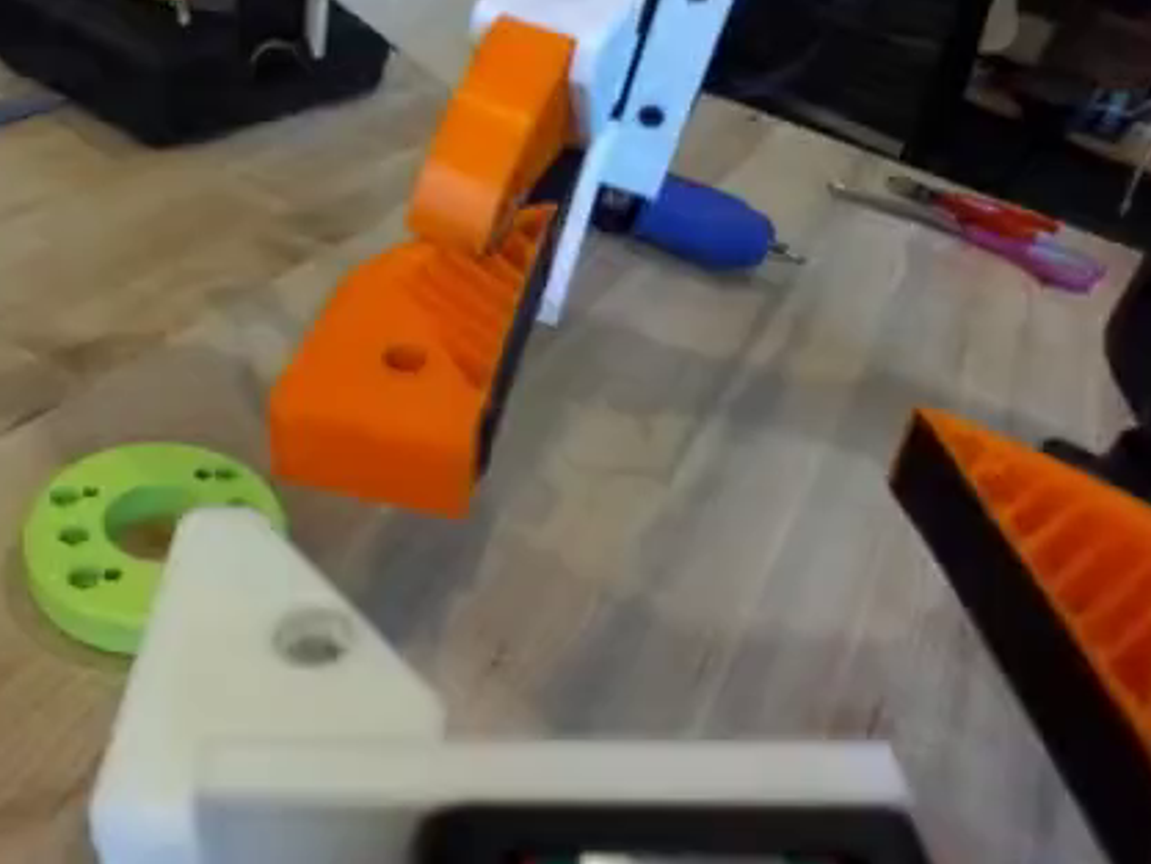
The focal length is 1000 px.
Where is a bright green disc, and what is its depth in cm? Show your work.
Pixel: (120, 498)
Endpoints: (42, 606), (226, 455)
Apparent span = sqrt((226 - 42)^2 + (606 - 455)^2) = 238 px
Actual span: about 8.6 cm
Distance = focal length * actual span / apparent span = 1000 * 8.6 / 238 = 36.1 cm
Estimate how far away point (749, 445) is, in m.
0.49
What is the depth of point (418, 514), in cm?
40.7
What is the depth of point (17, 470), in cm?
38.4
